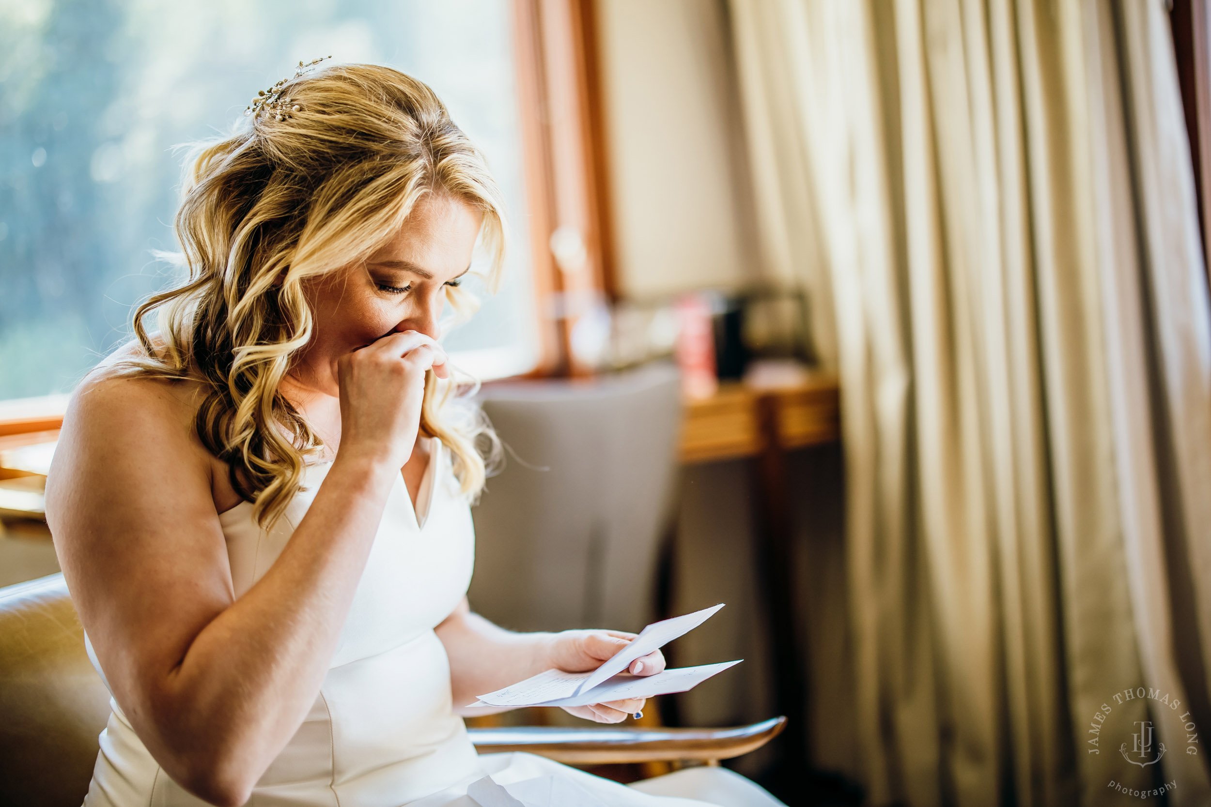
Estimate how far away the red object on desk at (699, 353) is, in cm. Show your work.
Endpoints: (692, 296), (699, 398)
True size ≈ 24.9 cm
Size in pixels = √((699 - 692)² + (398 - 296)²) = 102 px
Focal length ≈ 840 px
Depth = focal length × true size / size in pixels = 840 × 24.9 / 102 = 205.1 cm
